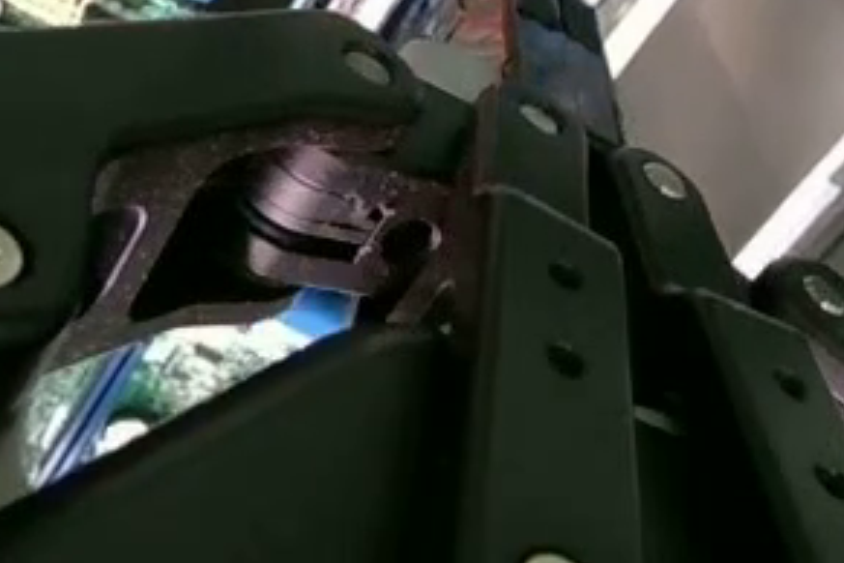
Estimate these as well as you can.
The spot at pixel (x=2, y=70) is 25.3 cm above the table.
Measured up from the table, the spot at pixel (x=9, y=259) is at 27.2 cm.
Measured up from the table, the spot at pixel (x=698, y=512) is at 27.0 cm.
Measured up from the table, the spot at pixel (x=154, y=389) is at 0.0 cm.
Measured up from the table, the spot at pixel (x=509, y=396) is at 27.2 cm.
